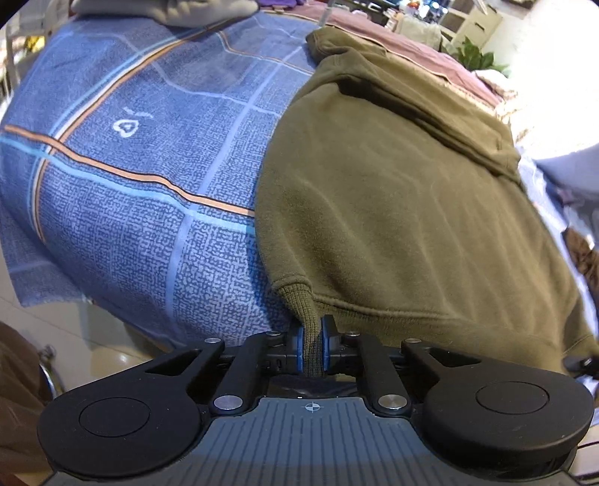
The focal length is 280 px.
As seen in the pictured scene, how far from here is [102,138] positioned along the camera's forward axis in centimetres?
18.4

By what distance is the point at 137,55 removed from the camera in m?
0.223

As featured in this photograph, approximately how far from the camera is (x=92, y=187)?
0.546ft

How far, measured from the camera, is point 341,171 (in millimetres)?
218

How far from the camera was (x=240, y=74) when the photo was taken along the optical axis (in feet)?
1.017

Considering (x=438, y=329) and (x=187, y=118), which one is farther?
(x=187, y=118)

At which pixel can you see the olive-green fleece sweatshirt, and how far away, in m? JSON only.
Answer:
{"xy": [393, 209], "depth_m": 0.217}

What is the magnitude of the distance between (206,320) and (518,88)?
69.48 inches

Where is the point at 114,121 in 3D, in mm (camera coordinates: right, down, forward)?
(-186, -127, 196)

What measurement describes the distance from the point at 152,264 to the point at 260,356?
129mm

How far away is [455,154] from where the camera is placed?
370 millimetres

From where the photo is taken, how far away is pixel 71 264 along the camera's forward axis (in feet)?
0.588

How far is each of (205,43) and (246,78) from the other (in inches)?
3.86

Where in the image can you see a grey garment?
(168, 9)

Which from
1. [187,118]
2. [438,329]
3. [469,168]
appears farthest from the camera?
[469,168]

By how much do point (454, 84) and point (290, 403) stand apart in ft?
4.021

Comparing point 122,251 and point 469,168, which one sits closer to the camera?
point 122,251

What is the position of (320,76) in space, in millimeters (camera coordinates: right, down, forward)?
(14, -239, 319)

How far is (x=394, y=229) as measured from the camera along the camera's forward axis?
0.675ft
